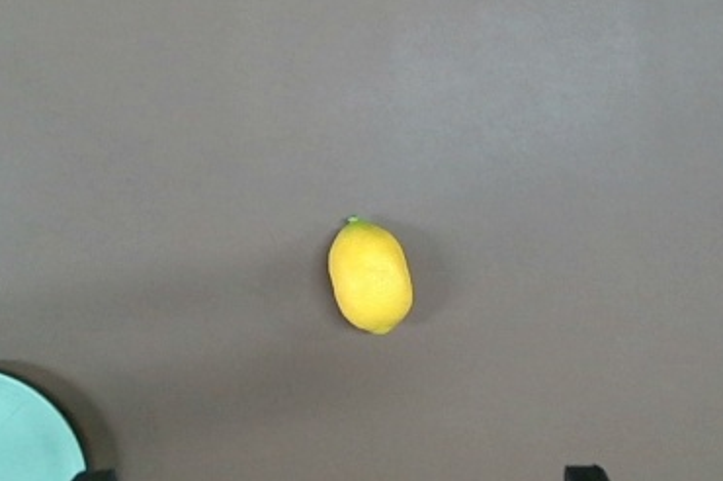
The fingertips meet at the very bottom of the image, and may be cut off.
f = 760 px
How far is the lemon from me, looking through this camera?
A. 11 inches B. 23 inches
B
